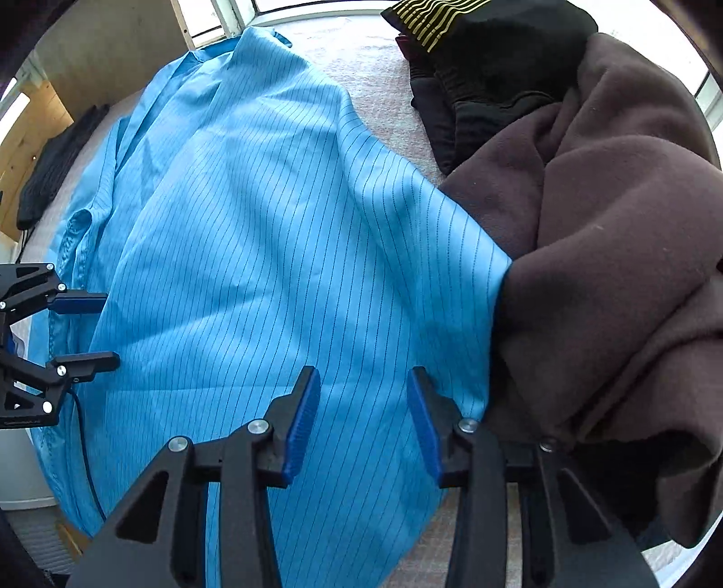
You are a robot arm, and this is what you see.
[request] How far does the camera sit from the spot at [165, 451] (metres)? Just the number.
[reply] 0.058
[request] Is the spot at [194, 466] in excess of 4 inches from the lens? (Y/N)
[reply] N
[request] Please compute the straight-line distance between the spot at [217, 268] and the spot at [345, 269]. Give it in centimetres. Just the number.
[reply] 7.0
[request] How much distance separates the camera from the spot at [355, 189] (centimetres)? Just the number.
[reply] 11.6
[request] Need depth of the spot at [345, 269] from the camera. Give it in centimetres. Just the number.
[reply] 12.7
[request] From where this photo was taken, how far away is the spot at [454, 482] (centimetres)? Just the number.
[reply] 6.3
